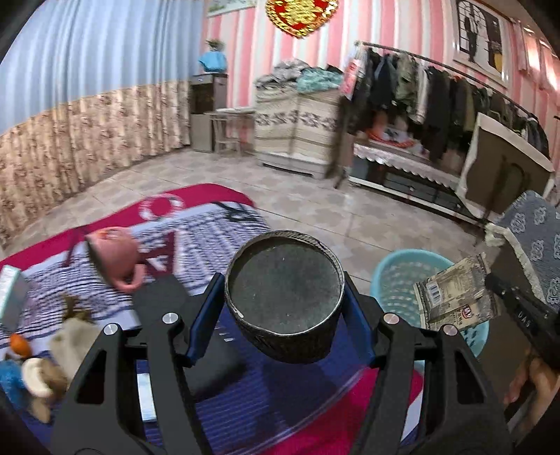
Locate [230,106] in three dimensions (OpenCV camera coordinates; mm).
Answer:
(-637, -1506, 2469)

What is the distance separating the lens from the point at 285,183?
6.071ft

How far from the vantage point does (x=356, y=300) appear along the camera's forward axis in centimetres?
8.5

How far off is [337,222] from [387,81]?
1207mm

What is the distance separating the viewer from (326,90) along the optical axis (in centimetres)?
152.8

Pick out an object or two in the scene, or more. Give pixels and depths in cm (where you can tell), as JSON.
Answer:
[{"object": "basket", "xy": [396, 277], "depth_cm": 38.5}, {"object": "dark round cup", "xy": [285, 294], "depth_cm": 9.4}, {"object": "pink cup", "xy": [116, 256], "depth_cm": 22.4}, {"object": "wrapper", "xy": [455, 294]}, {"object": "clothes rack", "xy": [438, 95], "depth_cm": 111.5}, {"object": "black box", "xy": [165, 298], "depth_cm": 22.6}]

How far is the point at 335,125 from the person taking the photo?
171.6 centimetres

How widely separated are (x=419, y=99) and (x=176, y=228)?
1.800 m

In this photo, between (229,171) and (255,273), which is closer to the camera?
(255,273)

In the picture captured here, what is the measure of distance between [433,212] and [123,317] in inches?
87.98

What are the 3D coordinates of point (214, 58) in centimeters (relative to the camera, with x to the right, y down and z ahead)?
(-81.2, -203.3, 201.8)

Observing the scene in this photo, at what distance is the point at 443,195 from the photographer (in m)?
1.559

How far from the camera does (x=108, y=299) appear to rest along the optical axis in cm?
21.4

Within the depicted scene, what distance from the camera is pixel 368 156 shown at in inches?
68.70

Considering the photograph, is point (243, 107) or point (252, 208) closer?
point (252, 208)

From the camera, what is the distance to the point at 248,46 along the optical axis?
1.966 meters

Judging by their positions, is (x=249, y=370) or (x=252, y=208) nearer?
(x=249, y=370)

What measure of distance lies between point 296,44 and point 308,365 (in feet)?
8.625
